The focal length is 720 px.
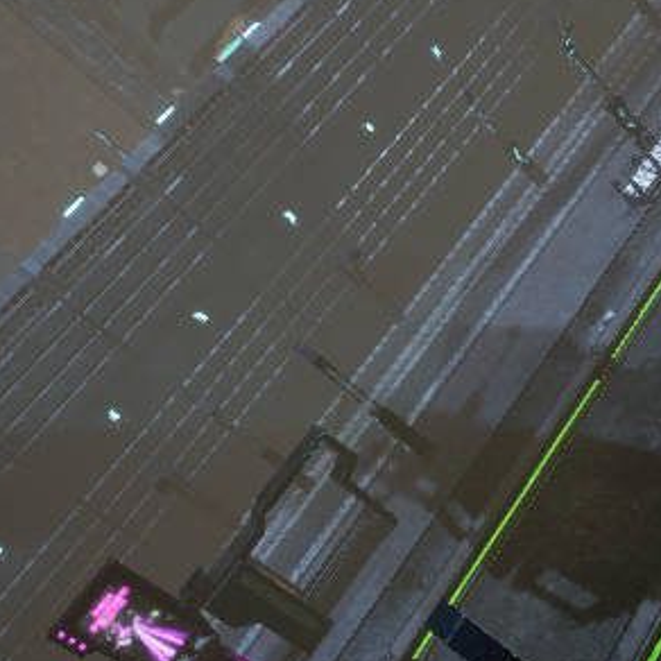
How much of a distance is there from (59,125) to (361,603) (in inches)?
2346

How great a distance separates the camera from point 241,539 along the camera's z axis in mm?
21730

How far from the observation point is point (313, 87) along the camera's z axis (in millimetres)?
34670

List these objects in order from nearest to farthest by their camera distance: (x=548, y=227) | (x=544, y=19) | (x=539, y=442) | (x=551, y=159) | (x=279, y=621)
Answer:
(x=539, y=442)
(x=279, y=621)
(x=548, y=227)
(x=551, y=159)
(x=544, y=19)

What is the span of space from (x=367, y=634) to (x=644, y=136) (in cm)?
1964

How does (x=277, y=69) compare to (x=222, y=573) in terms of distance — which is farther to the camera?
(x=277, y=69)

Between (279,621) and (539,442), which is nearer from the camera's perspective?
(539,442)

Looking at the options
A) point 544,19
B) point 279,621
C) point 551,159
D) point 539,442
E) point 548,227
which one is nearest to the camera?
point 539,442

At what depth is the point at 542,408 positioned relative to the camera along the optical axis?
70.3 ft

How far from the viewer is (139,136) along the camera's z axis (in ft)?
234

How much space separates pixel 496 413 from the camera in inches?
869

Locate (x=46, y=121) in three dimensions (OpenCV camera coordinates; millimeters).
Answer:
(-23938, -18333, 67423)

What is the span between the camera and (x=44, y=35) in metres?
53.4

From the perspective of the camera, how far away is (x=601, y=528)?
16.7 meters

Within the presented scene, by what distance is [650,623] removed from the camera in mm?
12953

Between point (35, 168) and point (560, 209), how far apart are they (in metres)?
51.8

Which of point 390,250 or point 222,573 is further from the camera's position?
point 390,250

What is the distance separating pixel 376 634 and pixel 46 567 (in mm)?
17366

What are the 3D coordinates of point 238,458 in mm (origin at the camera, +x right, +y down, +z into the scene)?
(-3877, 5789, 34410)

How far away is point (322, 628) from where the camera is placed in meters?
21.5

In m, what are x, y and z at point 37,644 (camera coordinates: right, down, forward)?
(-11.49, 12.66, 32.16)

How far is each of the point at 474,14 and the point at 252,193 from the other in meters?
15.5

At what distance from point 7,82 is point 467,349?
5659cm
